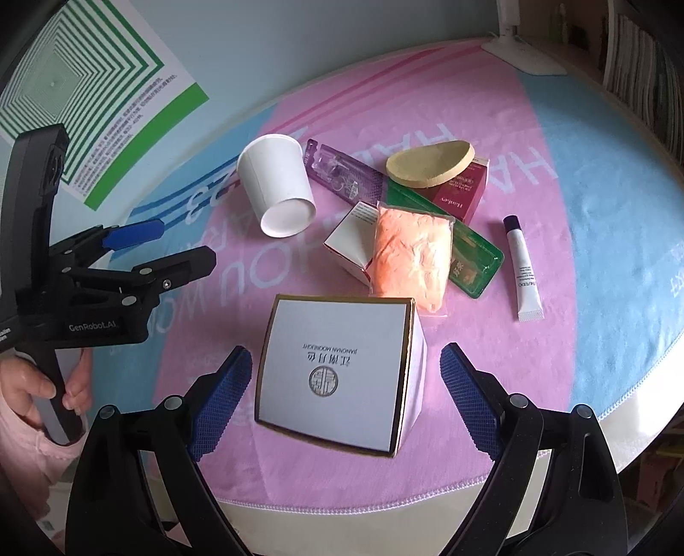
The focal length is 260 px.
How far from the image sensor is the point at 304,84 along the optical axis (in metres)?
0.395

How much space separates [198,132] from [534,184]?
1.951 ft

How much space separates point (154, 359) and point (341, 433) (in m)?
0.321

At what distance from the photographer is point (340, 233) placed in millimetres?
180

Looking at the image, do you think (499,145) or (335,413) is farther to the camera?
(499,145)

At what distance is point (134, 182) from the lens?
1.538ft

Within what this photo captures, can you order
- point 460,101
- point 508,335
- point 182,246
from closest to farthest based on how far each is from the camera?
point 508,335, point 460,101, point 182,246

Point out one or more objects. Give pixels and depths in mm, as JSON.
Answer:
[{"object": "orange packet", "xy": [412, 256], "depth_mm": 150}, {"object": "green packet", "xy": [470, 261], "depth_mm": 158}, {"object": "big white box", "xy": [337, 372], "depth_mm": 71}, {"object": "purple packet", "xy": [342, 173], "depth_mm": 233}, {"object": "cloth", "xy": [534, 180], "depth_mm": 183}, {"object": "red box", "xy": [462, 192], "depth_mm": 173}]

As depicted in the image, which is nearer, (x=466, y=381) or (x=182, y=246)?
(x=466, y=381)

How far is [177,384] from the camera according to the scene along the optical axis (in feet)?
0.767

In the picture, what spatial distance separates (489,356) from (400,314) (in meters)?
0.123

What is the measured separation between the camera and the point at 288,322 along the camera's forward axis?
83 mm

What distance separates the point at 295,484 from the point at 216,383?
0.149 metres

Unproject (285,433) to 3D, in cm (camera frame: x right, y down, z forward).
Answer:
(-1.9, 4.8, 7.0)

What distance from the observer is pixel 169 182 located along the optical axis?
17.00 inches

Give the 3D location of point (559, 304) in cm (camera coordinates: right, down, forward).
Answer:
(15.7, 1.9, 14.4)

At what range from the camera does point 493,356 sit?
152mm

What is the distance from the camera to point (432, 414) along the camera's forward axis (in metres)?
0.152
